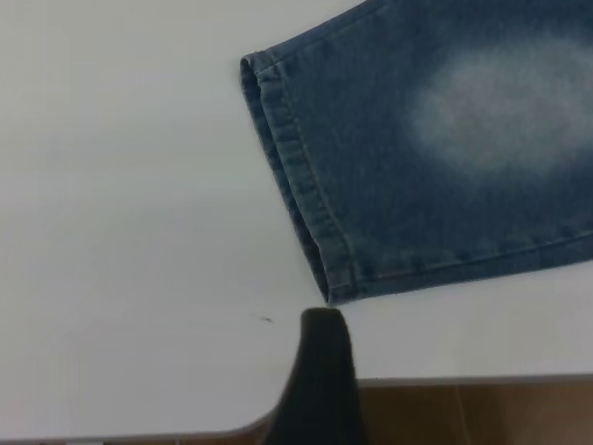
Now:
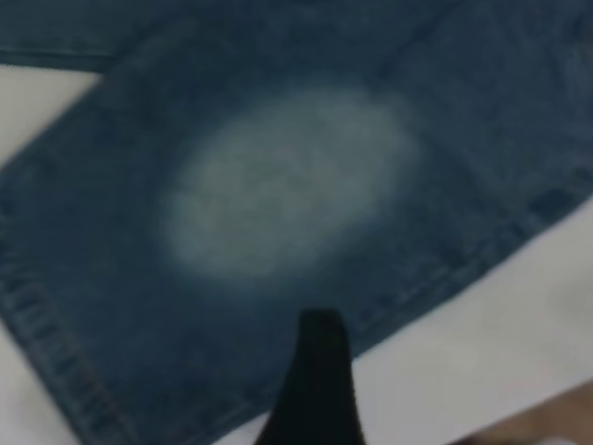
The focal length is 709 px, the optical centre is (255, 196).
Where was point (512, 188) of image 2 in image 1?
out of view
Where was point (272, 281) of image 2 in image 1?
[498, 177]
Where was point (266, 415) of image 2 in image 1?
[474, 282]
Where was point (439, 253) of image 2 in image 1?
out of view
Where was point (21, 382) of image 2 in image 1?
[270, 196]
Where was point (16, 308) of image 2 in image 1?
[279, 139]
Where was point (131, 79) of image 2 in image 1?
[406, 0]
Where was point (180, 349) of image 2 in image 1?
[404, 206]
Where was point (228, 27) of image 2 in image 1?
out of view
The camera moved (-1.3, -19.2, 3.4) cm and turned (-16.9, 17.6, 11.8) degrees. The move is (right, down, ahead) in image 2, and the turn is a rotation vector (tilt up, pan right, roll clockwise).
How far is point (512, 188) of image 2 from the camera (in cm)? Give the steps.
Same point in image 1: out of view, so can't triangulate
Depth by eye ≈ 41.7 cm
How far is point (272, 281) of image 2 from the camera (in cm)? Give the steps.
Same point in image 1: (498, 177)
Lens distortion: small
Without the rotation = (498, 177) rotated by (16.9, -17.6, -11.8) degrees = (248, -62)
Shift in y = -62 − 281 = -343 px
Pixels from centre = -62 − 196 = -258 px
Depth = (focal length × move down − pixels from centre × move ahead) / shift = (709 × (-19.2) − (-258) × 3.4) / (-343) = (-13612.8 − (-877.2)) / (-343) = -12735.6 / (-343) = 37.1 cm
